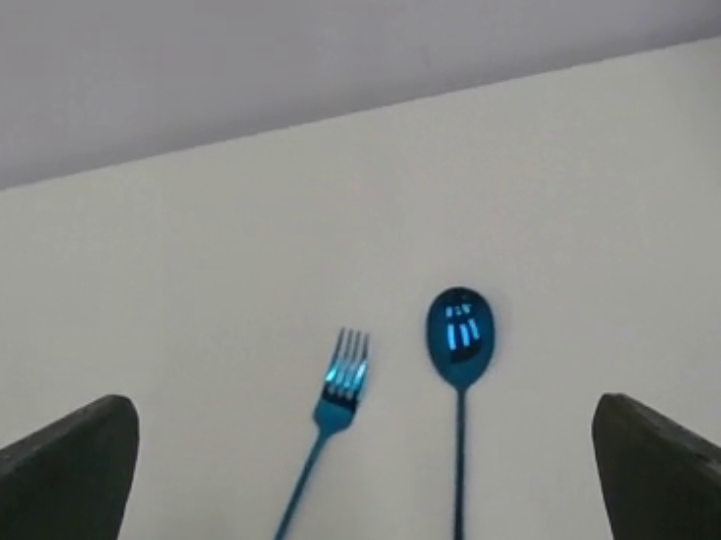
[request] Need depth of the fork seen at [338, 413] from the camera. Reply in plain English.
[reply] About 16.7 inches.
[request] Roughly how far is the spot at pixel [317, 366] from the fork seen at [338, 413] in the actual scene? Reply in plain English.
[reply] My estimate is 1.4 inches.
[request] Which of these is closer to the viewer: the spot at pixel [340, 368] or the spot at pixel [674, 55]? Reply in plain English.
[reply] It looks like the spot at pixel [340, 368] is nearer.
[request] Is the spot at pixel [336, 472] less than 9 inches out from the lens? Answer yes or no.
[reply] No
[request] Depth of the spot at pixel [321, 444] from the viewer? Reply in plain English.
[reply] 16.5 inches or so.
